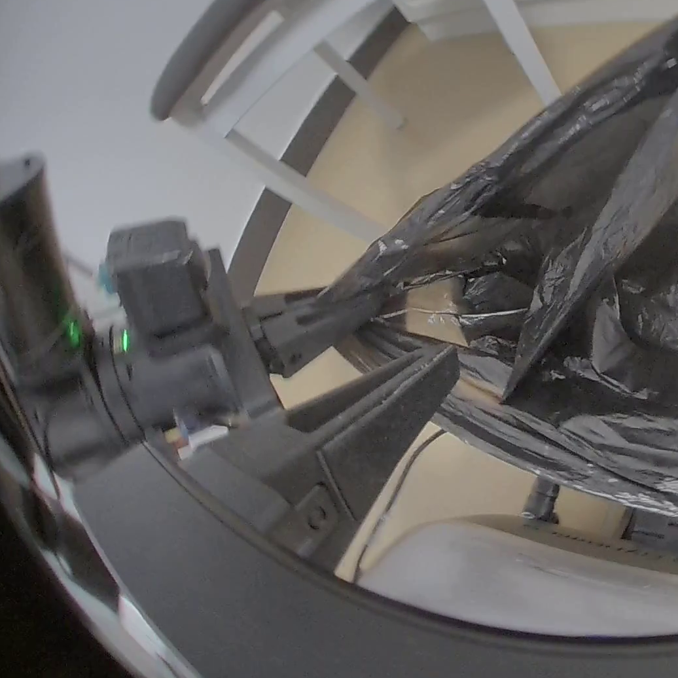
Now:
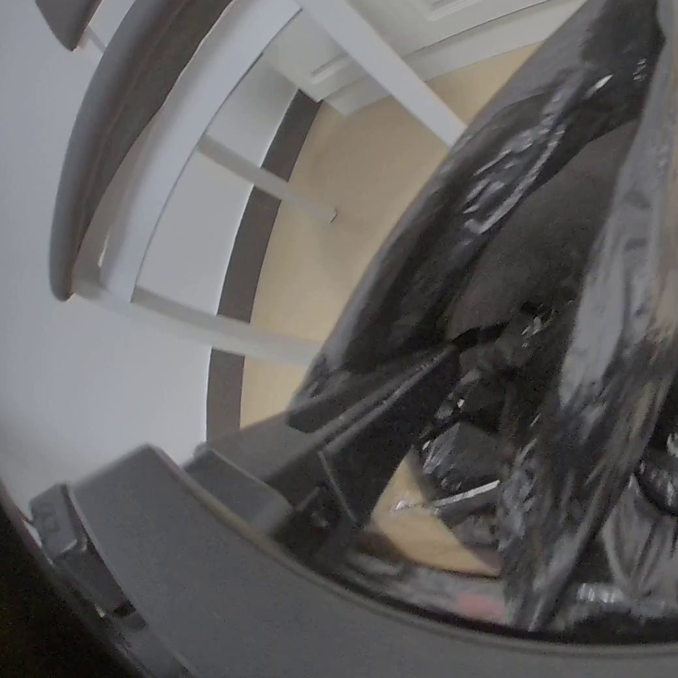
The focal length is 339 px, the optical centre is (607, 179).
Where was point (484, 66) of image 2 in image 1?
[569, 29]
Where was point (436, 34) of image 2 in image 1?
out of view
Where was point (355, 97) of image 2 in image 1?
[445, 26]
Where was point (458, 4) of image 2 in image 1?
out of view
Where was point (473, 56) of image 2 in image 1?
[561, 18]
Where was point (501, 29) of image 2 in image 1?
[592, 2]
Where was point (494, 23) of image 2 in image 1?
out of view
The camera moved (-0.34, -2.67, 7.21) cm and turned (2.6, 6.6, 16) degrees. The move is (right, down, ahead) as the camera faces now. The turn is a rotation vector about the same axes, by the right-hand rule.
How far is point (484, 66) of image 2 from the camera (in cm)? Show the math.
In image 1: (569, 29)
Lens distortion: too large to triangulate
Estimated depth ≈ 64.8 cm
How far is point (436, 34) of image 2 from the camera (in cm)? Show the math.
In image 1: out of view, so can't triangulate
Estimated depth ≈ 57.9 cm
